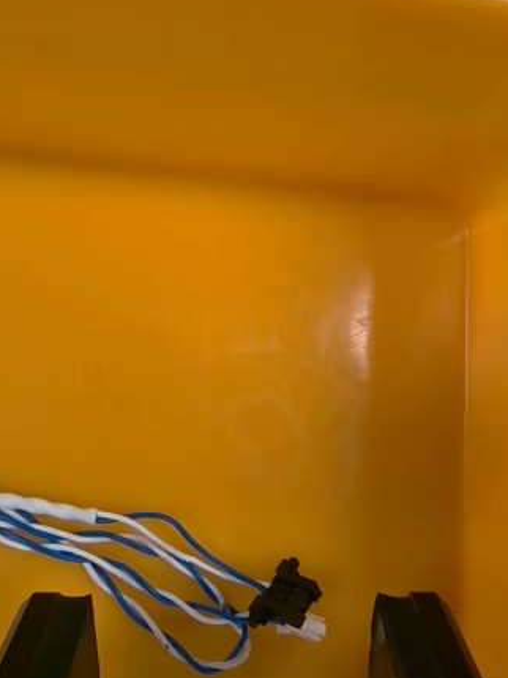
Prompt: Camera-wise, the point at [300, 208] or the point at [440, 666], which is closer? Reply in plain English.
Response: The nearer one is the point at [440, 666].

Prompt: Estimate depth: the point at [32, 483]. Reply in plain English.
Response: Somewhere near 12.2 centimeters.

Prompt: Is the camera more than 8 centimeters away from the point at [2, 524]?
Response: Yes.

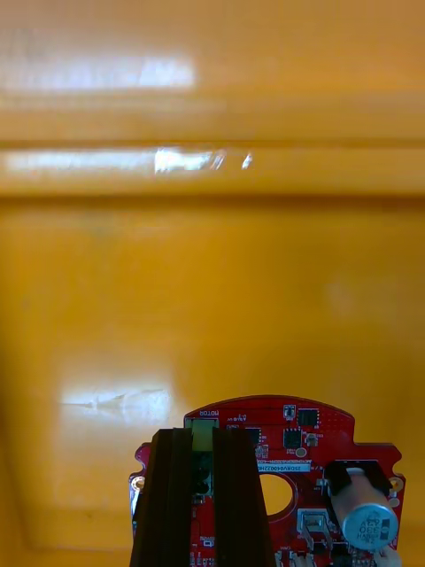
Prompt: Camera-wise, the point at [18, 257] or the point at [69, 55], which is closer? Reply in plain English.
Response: The nearer one is the point at [69, 55].

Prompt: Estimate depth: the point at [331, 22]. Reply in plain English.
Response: Somewhere near 15.4 centimeters.

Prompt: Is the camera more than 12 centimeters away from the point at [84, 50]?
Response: Yes.

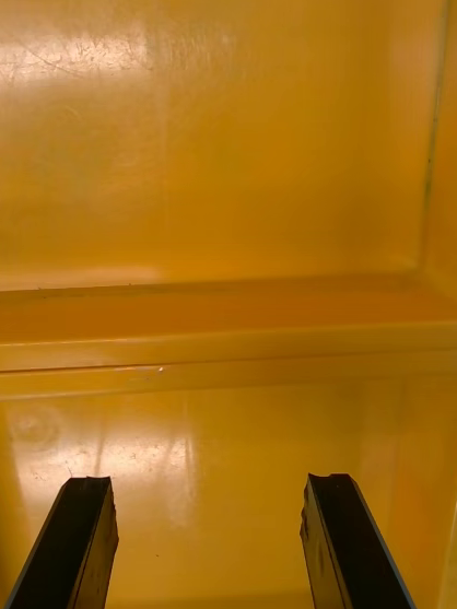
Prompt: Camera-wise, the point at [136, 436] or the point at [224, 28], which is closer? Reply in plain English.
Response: The nearer one is the point at [224, 28].

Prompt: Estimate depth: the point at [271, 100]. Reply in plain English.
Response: Somewhere near 22.7 centimeters.

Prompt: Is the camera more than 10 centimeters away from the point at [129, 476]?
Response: Yes.

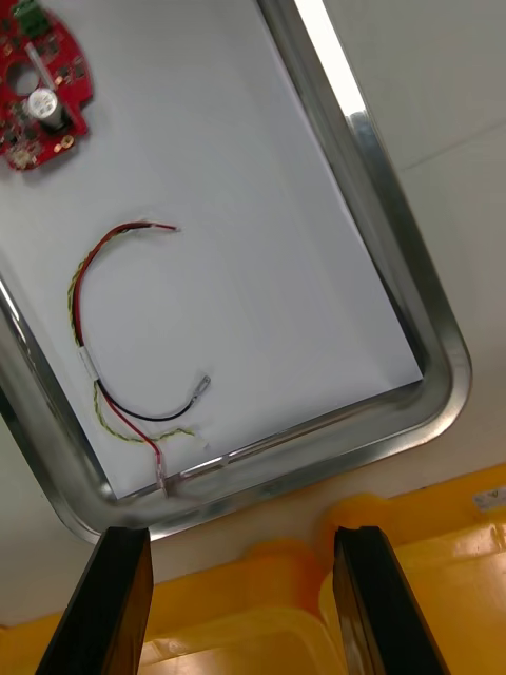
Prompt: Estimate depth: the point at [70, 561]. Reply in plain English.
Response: Somewhere near 30.4 centimeters.

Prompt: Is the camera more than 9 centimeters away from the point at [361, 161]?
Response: Yes.

